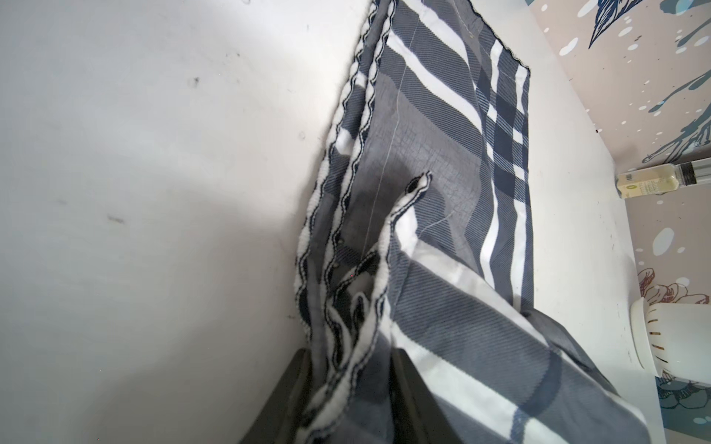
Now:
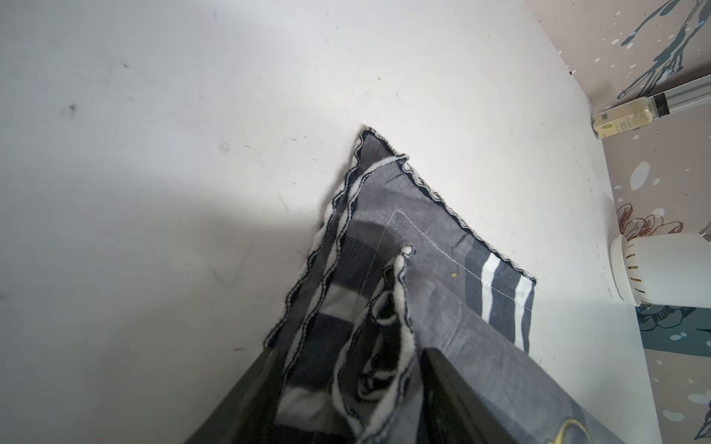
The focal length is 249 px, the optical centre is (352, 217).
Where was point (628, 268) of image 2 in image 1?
[649, 333]
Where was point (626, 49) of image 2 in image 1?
[653, 116]
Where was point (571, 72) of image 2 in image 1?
[597, 131]
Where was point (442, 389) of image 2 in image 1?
on the gripper
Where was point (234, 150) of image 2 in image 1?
[309, 141]
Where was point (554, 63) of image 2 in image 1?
[581, 120]
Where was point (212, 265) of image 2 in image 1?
[279, 236]
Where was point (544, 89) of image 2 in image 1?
[571, 141]
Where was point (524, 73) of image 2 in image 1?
[554, 124]
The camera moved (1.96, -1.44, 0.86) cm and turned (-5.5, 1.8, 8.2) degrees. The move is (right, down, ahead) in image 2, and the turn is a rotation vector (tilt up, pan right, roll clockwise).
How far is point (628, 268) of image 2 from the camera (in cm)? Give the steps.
Same point in image 1: (649, 333)
Lens distortion: small
Without the rotation = (649, 333) rotated by (5.5, -1.8, -8.2) degrees = (633, 262)
Parallax in y = 262 − 268 = -6 px, too small to triangulate
Depth by eye ≈ 43.0 cm
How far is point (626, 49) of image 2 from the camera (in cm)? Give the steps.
Same point in image 1: (653, 116)
Lens distortion: small, but non-square pixels can throw off triangulation
Depth by eye ≈ 50.5 cm
